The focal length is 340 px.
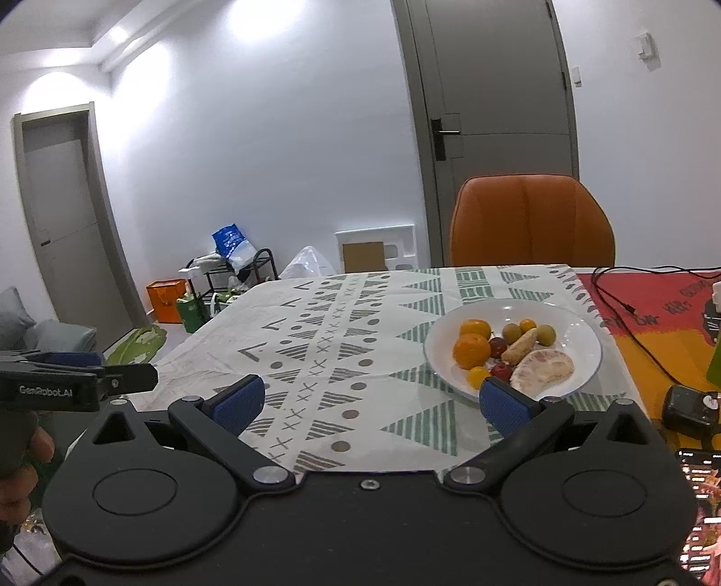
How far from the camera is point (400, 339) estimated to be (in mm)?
461

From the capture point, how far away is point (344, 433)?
319 mm

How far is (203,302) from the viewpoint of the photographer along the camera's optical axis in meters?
2.29

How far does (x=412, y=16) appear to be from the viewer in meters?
1.34

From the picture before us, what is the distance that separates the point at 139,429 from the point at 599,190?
178.3 centimetres

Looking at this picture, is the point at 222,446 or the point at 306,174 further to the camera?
the point at 306,174

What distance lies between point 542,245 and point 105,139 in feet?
10.15

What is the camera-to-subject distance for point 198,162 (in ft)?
6.47

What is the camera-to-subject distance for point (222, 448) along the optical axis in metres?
0.06

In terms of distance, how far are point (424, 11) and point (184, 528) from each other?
2070mm

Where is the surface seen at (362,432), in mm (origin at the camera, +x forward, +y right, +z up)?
(319, -8, -134)

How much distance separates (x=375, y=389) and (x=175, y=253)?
2.52 metres

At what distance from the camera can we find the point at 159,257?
2.38 metres

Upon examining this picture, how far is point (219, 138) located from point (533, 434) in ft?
7.68

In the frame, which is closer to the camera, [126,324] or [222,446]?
[222,446]

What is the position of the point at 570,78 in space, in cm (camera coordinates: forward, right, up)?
(127.4, 107.3, 117.6)

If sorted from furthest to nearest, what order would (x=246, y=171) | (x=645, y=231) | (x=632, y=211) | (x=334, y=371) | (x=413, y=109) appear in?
(x=246, y=171) → (x=413, y=109) → (x=632, y=211) → (x=645, y=231) → (x=334, y=371)

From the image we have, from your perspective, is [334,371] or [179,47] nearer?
[334,371]

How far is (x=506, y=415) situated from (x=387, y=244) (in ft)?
6.08

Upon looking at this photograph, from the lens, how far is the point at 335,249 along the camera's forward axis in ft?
6.69

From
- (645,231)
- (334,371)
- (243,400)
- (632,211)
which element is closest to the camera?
(243,400)

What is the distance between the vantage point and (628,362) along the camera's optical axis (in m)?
0.33

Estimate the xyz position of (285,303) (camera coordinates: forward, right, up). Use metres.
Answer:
(0.644, -0.167, -0.010)
